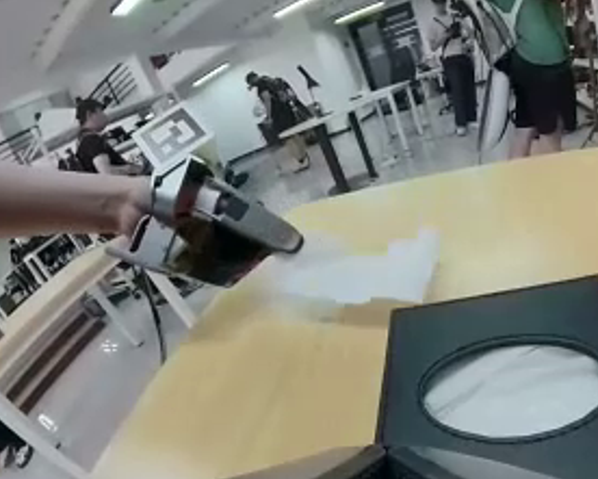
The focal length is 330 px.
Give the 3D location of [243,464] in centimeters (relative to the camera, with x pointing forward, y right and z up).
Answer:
(20.7, -4.7, -15.7)

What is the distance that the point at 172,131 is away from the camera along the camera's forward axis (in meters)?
0.321

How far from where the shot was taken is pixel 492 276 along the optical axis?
0.250 metres

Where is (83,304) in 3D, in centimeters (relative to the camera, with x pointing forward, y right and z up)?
(352.2, -245.4, -65.2)

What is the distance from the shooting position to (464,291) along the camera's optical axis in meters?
0.251

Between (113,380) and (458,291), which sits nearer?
(458,291)

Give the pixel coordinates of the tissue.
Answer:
(367,272)

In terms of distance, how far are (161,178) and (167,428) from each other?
22.5cm

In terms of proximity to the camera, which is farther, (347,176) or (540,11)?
(347,176)

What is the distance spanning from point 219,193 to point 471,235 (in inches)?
10.19

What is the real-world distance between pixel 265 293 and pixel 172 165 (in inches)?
7.36

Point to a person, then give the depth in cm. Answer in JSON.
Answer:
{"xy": [521, 1], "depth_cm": 101.1}

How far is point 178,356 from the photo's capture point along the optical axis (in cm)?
37.8

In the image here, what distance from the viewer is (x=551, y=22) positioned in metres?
0.993

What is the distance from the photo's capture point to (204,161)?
320 mm

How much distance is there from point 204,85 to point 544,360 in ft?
23.427

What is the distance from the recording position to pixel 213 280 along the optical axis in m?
0.348

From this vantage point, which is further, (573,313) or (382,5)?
(382,5)

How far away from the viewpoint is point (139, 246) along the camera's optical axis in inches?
11.96
